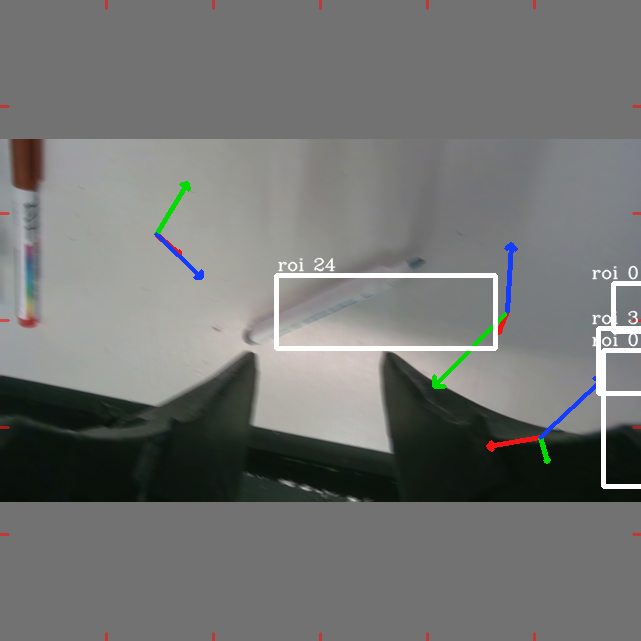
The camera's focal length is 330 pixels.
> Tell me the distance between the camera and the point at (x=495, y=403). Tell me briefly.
The point at (x=495, y=403) sits about 18.4 cm away.
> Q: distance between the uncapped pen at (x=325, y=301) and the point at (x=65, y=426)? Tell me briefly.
It's about 25.9 cm.
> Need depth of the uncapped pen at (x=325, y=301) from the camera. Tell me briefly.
Depth: 18.3 cm.
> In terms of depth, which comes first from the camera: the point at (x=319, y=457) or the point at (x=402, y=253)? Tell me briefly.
Looks like the point at (x=402, y=253).
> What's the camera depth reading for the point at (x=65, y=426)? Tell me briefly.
I'd say 27.4 cm.
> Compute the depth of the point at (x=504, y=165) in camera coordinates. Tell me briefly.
The depth is 15.0 cm.
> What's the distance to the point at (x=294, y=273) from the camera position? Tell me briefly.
I'd say 18.9 cm.
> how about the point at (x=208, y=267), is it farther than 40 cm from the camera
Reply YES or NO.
NO
